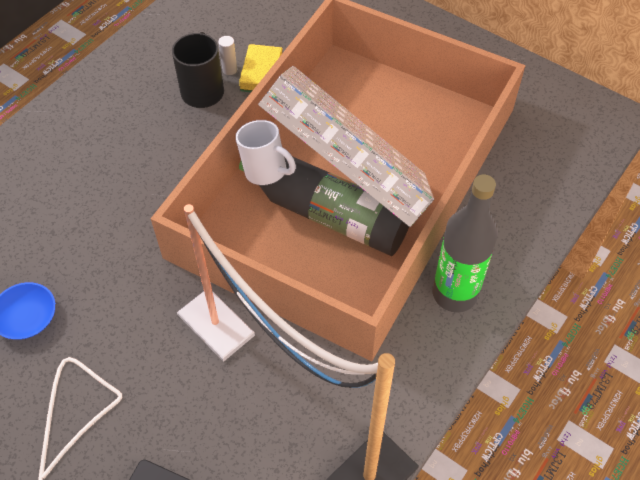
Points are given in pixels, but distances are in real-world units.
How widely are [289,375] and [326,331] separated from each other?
90 mm

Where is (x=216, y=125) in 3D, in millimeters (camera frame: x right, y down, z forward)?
(-197, -218, 1584)

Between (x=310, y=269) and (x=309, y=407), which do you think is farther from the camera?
(x=310, y=269)

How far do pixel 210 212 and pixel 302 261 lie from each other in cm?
19.3

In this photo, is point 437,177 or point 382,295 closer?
point 382,295

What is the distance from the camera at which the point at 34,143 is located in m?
1.561

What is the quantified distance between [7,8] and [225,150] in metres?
1.419

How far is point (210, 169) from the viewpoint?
1417 millimetres

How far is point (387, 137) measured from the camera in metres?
1.562

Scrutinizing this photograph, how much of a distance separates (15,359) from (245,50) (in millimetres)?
760

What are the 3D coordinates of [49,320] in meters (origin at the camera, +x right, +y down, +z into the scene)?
(-0.432, 0.129, 1.330)

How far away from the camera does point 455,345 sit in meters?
1.331

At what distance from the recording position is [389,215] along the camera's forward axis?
1360 mm

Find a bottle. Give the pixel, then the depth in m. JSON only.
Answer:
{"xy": [466, 250], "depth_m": 1.208}

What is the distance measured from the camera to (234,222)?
145.9cm

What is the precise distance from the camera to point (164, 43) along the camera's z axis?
1704 millimetres

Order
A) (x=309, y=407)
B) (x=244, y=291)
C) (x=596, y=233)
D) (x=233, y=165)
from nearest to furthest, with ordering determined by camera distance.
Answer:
(x=244, y=291) → (x=309, y=407) → (x=233, y=165) → (x=596, y=233)

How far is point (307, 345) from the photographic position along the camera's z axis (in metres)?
1.038
